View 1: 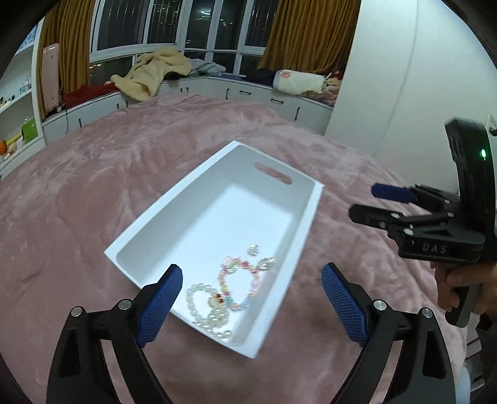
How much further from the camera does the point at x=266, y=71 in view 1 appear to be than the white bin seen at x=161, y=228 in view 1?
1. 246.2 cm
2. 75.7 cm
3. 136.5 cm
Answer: 3
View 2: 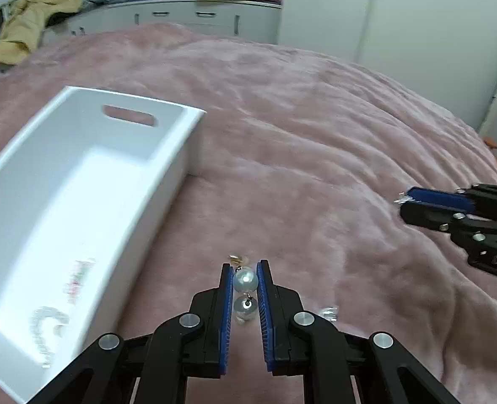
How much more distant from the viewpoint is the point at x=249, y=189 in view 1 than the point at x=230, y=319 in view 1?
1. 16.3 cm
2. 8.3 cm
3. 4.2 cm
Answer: 1
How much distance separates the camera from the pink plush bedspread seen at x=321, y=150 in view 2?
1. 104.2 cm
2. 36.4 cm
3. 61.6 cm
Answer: 2
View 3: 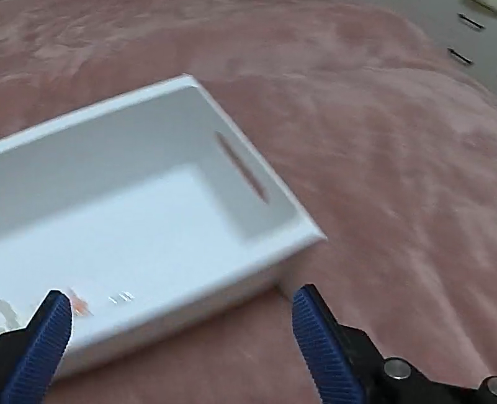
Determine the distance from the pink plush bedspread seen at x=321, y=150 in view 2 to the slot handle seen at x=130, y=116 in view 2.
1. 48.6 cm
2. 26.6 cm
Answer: 2
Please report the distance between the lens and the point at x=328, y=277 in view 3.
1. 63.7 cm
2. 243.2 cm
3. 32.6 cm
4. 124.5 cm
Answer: 3
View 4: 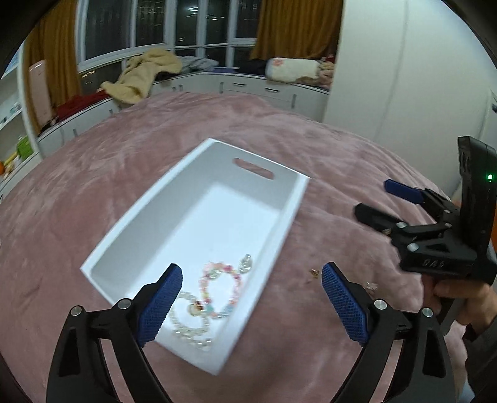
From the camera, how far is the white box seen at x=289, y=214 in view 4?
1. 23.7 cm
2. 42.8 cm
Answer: 1
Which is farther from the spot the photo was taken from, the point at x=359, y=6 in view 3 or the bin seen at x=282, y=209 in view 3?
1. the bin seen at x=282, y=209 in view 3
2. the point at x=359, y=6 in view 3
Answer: 2
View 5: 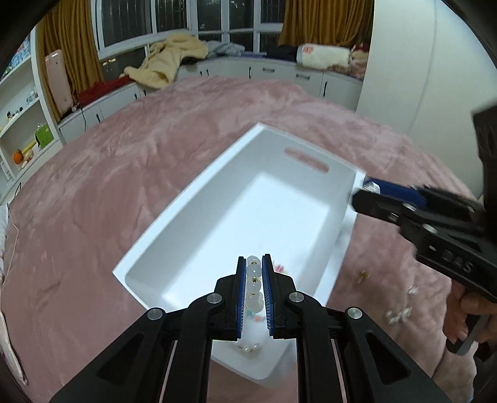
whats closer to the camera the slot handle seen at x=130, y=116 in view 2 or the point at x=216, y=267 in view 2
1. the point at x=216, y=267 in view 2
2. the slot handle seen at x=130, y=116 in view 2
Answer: 1
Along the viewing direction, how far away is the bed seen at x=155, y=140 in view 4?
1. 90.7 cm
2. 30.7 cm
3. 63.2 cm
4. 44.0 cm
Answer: 4
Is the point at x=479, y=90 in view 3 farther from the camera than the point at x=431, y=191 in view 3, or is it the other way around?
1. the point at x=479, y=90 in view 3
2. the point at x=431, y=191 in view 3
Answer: 1
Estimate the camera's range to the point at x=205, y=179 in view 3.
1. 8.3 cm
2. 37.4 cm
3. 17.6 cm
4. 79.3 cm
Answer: 2
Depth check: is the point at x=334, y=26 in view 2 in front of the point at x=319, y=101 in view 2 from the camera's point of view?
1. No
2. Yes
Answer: 1
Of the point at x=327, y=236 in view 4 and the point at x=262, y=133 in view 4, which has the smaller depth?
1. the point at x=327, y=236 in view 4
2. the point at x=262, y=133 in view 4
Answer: 1
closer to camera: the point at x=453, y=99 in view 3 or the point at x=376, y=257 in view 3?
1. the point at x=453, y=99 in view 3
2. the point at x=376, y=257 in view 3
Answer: 2
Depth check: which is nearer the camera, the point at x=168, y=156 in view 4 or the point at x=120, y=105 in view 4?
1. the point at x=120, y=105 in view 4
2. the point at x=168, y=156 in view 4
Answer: 2
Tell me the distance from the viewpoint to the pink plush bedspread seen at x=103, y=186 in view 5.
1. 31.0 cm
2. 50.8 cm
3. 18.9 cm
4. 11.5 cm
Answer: 1
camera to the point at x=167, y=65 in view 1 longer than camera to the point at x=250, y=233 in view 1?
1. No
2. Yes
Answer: 2
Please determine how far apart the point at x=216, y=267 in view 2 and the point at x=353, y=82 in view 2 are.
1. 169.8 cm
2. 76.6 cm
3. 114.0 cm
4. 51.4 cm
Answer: 4
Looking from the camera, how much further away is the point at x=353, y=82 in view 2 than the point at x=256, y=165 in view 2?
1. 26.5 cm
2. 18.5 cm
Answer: 2
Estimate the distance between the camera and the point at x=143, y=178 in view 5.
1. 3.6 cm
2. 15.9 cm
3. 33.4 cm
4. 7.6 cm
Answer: 3
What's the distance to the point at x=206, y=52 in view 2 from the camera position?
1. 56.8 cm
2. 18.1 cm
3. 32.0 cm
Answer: 1
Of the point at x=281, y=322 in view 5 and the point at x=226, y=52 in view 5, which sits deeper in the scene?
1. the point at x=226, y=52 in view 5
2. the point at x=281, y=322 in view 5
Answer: 1
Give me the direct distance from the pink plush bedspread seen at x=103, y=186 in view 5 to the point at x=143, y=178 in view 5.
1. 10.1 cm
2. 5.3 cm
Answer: 1
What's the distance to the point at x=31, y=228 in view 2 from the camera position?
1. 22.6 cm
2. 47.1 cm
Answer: 1
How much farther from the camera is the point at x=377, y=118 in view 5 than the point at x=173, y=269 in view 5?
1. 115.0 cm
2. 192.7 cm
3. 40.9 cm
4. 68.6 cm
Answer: 4
